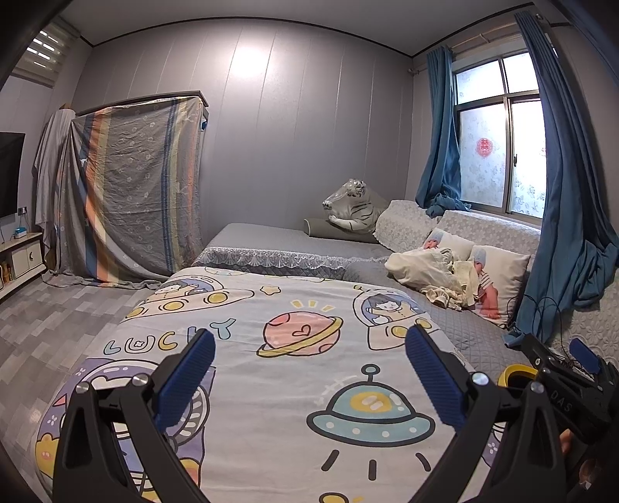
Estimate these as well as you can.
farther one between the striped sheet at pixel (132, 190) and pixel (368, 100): pixel (368, 100)
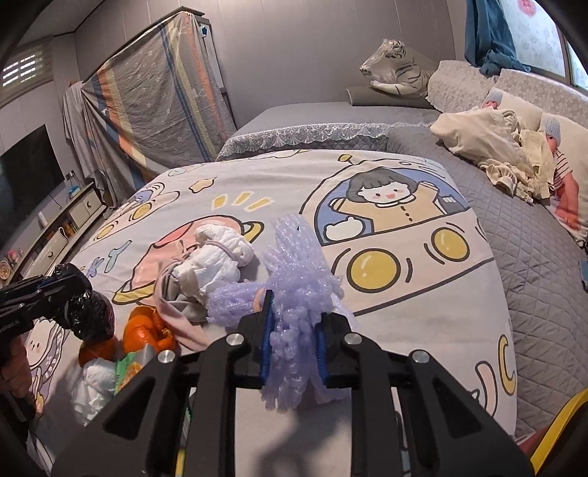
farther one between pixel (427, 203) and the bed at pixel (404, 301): pixel (427, 203)
